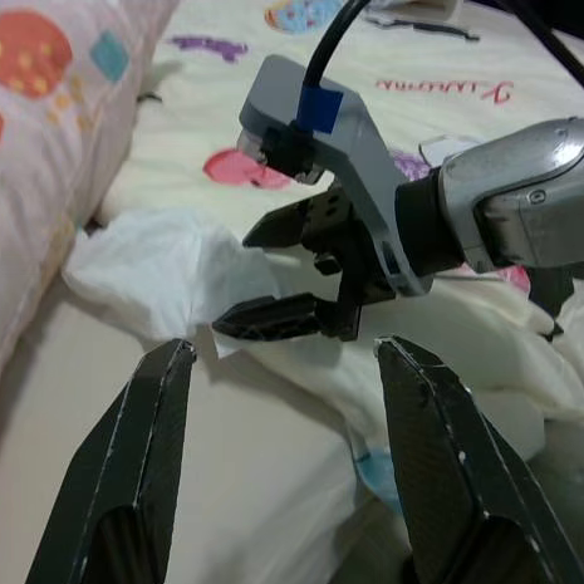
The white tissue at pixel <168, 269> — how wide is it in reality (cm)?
approximately 10.2 cm
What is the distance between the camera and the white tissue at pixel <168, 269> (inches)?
approximately 12.9 in
